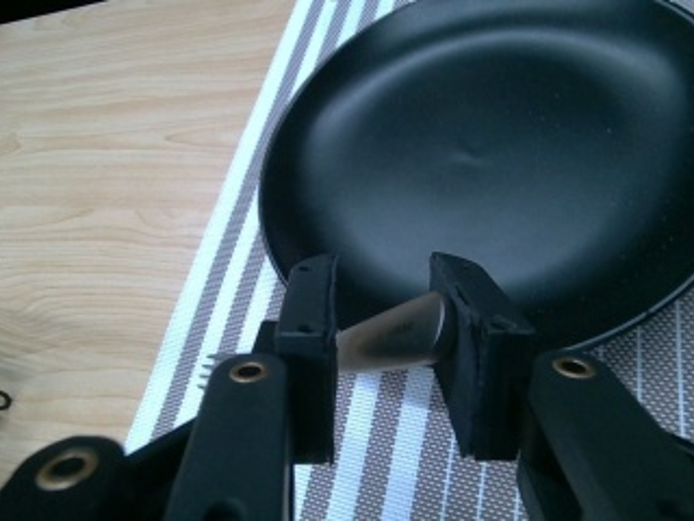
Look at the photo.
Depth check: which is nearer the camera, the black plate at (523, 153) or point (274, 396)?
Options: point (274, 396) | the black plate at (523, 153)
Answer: point (274, 396)
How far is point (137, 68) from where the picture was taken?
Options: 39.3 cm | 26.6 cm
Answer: 39.3 cm
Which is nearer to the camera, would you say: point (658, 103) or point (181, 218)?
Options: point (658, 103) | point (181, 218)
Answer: point (658, 103)
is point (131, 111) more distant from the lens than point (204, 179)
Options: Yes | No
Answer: Yes
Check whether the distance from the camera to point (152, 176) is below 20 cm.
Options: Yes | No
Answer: No
